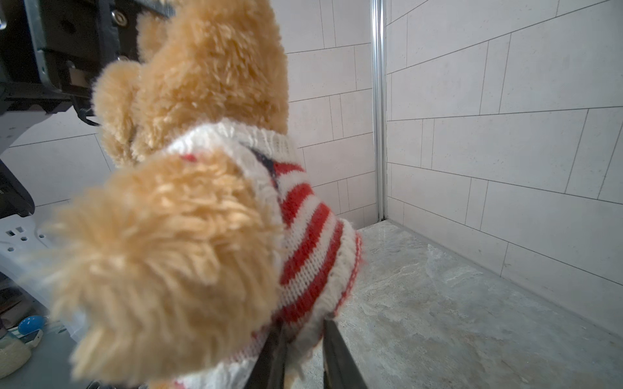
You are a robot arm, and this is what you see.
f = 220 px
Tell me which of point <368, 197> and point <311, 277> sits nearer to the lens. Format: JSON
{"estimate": "point <311, 277>"}

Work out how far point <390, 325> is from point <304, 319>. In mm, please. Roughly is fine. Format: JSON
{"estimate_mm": 431}

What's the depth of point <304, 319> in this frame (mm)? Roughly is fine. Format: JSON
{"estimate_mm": 83}

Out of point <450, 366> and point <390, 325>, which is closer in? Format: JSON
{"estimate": "point <450, 366>"}

